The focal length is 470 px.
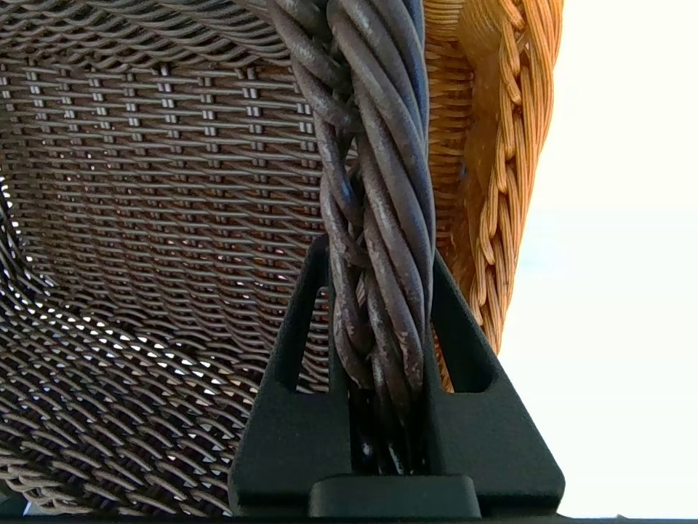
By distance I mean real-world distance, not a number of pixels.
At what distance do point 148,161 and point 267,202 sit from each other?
6.4 centimetres

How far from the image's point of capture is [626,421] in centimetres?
27.7

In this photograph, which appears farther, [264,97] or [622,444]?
[622,444]

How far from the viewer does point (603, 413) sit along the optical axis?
0.28 metres

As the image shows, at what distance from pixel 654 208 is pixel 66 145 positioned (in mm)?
292

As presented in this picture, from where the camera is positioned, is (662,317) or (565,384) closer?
(662,317)

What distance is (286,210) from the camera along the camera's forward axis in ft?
0.67

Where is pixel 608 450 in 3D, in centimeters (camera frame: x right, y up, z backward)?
(15.5, -11.2, -28.7)

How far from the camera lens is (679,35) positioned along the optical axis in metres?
0.20

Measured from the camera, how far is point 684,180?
223 millimetres

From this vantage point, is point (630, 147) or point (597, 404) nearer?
point (630, 147)

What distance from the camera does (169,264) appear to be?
0.23 meters

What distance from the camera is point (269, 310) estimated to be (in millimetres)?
222

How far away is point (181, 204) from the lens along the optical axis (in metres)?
0.22

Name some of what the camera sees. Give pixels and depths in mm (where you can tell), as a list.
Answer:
- dark basket [147,219]: 229 mm
- orange basket [496,146]

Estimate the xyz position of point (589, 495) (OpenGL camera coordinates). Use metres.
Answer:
(0.151, -0.147, -0.302)

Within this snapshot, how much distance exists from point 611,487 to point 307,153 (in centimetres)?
27.4

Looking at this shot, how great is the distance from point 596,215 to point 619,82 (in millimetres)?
63
